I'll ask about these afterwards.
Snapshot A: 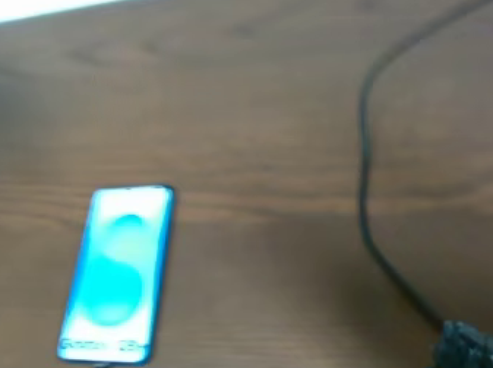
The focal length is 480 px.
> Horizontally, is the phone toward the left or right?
Left
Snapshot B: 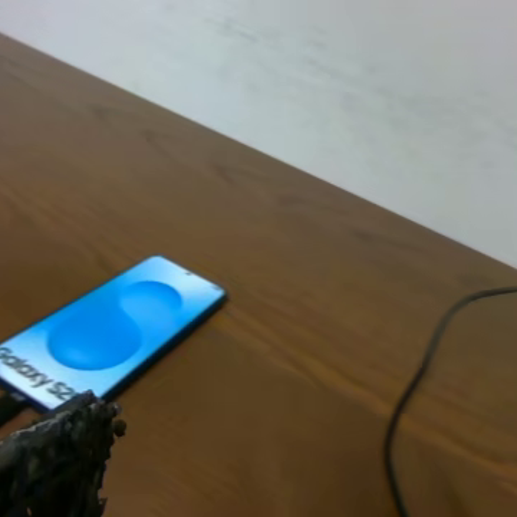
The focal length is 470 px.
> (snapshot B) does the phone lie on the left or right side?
Left
